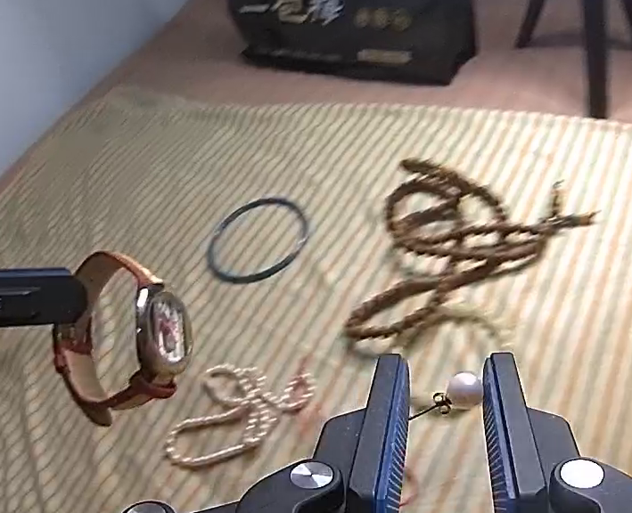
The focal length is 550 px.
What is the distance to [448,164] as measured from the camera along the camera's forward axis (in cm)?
35.0

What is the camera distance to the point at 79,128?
54.0 cm

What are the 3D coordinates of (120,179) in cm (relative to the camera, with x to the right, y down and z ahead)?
(-17.2, -6.3, 45.4)

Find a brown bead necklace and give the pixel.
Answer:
(448, 252)

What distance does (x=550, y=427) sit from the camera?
0.292 ft

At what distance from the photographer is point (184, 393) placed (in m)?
0.297

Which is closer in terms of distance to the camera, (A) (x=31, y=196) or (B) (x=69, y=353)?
(B) (x=69, y=353)

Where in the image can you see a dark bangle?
[258,239]

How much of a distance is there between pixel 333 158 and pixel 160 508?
1.096ft

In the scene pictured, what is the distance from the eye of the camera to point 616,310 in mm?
244

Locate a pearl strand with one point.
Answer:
(243, 412)

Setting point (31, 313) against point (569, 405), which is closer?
point (31, 313)

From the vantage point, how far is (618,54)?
0.395 m

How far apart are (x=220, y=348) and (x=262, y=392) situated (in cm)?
4.3

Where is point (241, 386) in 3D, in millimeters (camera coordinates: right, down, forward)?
(-42, 69, 288)

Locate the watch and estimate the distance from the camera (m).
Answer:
(159, 332), 0.171 m

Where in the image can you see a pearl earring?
[463,390]

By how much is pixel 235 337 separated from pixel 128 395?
0.141 m

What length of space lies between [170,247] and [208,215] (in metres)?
0.036

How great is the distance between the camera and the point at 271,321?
0.310m

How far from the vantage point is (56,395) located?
326 millimetres

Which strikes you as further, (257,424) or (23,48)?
(23,48)
